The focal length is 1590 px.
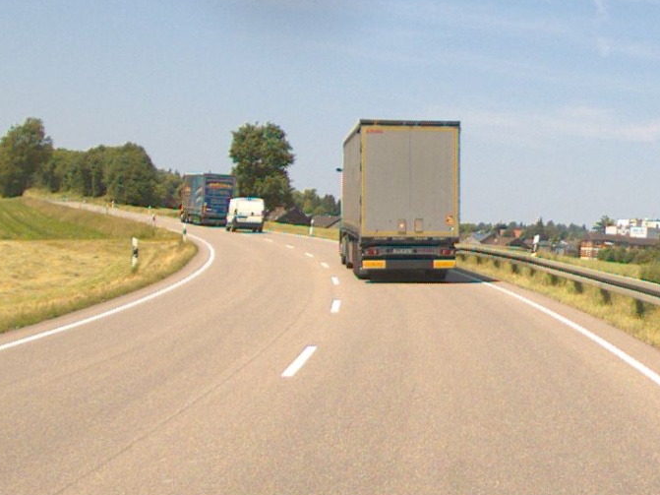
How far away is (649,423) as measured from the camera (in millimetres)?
12463

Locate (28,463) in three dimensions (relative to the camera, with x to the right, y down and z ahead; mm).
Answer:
(-1966, 1354, 10923)

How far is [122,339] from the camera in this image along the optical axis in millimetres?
22787

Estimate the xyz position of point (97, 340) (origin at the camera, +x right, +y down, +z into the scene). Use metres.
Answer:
(-3.08, 1.20, 22.11)

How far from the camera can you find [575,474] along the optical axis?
9838 millimetres

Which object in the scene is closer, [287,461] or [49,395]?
[287,461]

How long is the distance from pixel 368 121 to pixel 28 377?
23421mm

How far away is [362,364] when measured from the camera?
1801 centimetres

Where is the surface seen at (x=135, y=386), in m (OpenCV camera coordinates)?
(-1.88, 1.29, 16.01)

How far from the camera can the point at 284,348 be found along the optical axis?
20.6 metres

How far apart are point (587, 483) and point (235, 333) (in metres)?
14.4

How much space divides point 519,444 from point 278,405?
10.6 feet

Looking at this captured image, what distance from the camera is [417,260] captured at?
42.5 metres

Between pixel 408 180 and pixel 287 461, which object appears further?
pixel 408 180

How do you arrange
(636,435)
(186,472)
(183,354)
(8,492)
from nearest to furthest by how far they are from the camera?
1. (8,492)
2. (186,472)
3. (636,435)
4. (183,354)

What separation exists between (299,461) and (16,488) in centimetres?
182

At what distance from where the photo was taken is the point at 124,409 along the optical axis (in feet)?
45.6

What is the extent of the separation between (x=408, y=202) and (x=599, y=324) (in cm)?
1533

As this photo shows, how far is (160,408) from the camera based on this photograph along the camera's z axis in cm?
1392

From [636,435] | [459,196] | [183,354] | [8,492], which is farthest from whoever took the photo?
[459,196]

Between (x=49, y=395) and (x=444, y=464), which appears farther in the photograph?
(x=49, y=395)

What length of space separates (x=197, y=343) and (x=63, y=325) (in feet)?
14.4

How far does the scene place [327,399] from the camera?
47.8 feet
